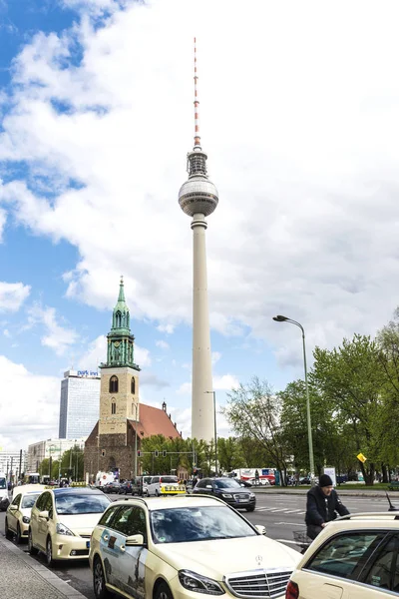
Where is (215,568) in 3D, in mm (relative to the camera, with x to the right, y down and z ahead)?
(165, 2691, 6062)

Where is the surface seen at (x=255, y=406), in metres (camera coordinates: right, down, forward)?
(5.57, 10.60, 59.84)

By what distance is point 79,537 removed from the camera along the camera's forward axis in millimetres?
11852

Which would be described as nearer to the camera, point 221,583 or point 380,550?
point 380,550

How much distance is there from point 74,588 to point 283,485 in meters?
55.0

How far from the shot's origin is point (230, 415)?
60969mm

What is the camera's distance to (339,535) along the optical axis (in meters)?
4.27

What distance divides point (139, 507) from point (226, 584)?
2.47m

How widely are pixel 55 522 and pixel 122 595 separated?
4.97m

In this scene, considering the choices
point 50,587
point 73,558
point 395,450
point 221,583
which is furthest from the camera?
point 395,450

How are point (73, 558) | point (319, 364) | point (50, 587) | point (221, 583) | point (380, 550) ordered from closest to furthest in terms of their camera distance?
1. point (380, 550)
2. point (221, 583)
3. point (50, 587)
4. point (73, 558)
5. point (319, 364)

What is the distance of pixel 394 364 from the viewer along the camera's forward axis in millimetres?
46531

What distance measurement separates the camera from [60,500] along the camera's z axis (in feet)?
42.9

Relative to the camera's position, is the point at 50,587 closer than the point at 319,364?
Yes

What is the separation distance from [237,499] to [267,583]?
69.6 feet

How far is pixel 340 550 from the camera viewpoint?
423cm

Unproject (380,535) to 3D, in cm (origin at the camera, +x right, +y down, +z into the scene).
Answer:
(116, 152, 390)

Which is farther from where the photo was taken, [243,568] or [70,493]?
[70,493]

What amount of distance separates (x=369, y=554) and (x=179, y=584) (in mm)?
2690

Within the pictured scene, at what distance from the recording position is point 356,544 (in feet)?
13.4

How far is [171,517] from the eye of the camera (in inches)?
298

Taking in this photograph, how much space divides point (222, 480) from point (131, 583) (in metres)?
21.9

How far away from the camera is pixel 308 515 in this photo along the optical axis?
323 inches
